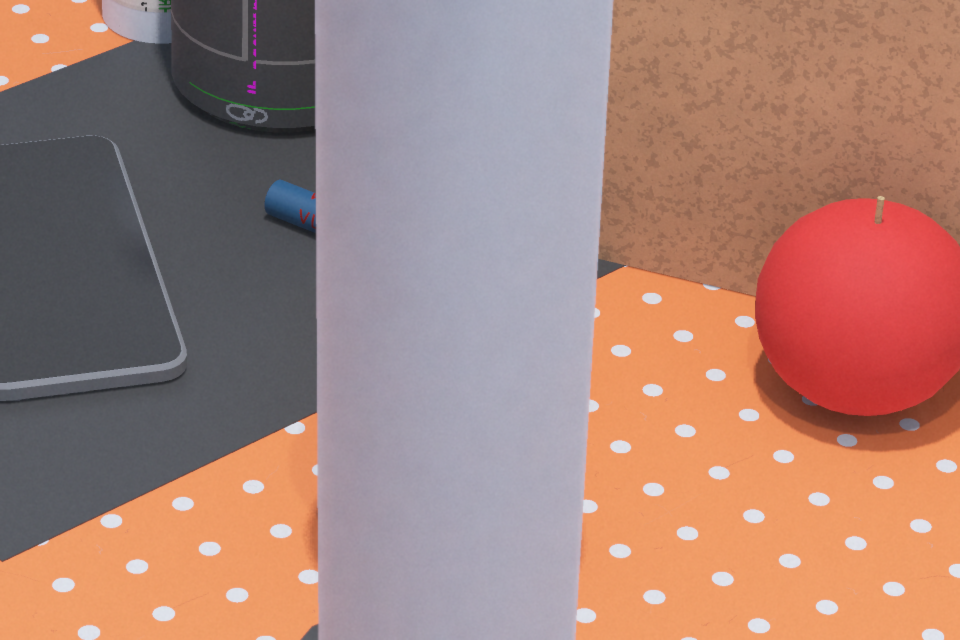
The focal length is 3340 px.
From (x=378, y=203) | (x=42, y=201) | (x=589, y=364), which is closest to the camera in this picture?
(x=378, y=203)

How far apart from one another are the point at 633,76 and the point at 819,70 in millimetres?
71

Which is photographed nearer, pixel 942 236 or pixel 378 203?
pixel 378 203

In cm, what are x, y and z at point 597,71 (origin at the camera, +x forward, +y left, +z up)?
(64.9, -2.3, 4.8)

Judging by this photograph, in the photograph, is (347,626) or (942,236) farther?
(942,236)

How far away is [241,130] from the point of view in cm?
134.3

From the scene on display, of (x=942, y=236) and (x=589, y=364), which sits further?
(x=942, y=236)

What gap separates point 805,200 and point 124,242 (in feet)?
0.840

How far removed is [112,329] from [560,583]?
1.684 feet

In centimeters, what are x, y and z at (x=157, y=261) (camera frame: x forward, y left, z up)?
(126.6, 12.2, 2.2)

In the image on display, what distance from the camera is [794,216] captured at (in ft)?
4.066

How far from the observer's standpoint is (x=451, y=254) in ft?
2.151

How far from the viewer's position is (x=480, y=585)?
710 millimetres

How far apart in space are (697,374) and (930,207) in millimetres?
104

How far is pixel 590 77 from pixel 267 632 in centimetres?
48.3

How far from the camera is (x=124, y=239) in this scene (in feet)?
4.140

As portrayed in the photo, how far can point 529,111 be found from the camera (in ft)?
2.095

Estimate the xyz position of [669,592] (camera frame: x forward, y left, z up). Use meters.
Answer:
(1.123, -0.064, -0.092)

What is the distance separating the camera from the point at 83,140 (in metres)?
1.316

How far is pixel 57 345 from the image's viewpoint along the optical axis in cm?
120.5

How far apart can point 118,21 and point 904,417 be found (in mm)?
392

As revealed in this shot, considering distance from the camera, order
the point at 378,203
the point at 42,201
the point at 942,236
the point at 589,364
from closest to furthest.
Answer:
the point at 378,203
the point at 589,364
the point at 942,236
the point at 42,201

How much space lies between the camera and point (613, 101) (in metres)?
1.239
